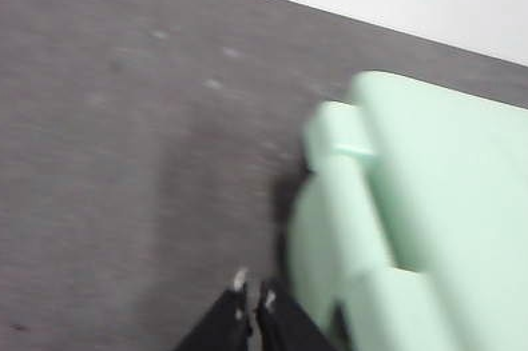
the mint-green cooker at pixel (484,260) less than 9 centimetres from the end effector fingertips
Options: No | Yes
No
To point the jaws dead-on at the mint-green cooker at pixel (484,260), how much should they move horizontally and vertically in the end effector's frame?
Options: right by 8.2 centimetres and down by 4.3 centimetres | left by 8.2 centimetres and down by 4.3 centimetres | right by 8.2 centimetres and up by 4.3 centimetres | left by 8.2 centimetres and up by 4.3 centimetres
right by 8.2 centimetres and down by 4.3 centimetres
